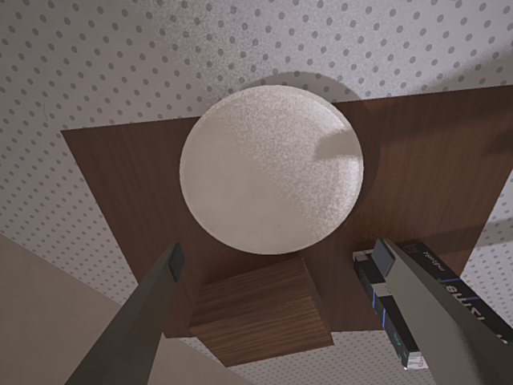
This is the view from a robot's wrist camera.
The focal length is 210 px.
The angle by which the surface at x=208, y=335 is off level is 0 deg.
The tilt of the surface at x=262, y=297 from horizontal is 90 deg.
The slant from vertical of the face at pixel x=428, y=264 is 0 deg.
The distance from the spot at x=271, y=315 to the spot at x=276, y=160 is 128 mm.
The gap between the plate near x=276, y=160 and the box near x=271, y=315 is 18 mm.
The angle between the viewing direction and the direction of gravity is 27 deg.
